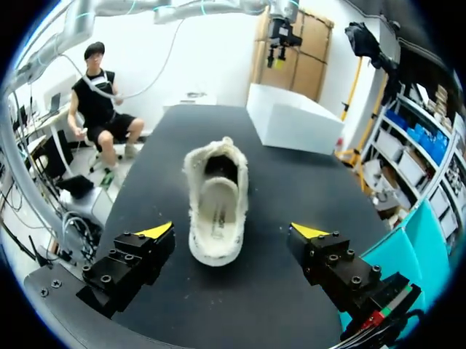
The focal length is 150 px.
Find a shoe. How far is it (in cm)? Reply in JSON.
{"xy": [216, 208], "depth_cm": 23.6}
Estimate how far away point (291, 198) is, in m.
0.314
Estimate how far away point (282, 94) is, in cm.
70.5
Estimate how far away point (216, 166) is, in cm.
26.2
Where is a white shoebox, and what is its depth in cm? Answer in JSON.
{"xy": [298, 123], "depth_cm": 42.4}
